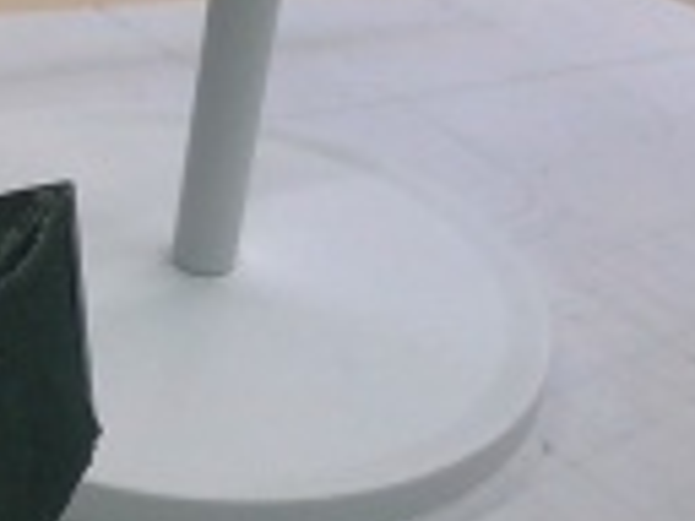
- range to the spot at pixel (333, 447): 28.6 centimetres
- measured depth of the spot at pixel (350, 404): 30.1 centimetres
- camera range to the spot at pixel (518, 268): 38.1 centimetres
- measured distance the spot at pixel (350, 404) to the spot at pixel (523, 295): 8.7 centimetres
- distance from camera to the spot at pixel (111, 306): 32.1 centimetres
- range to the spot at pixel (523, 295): 36.5 centimetres
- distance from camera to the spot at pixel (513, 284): 37.1 centimetres
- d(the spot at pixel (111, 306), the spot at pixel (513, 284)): 12.6 centimetres
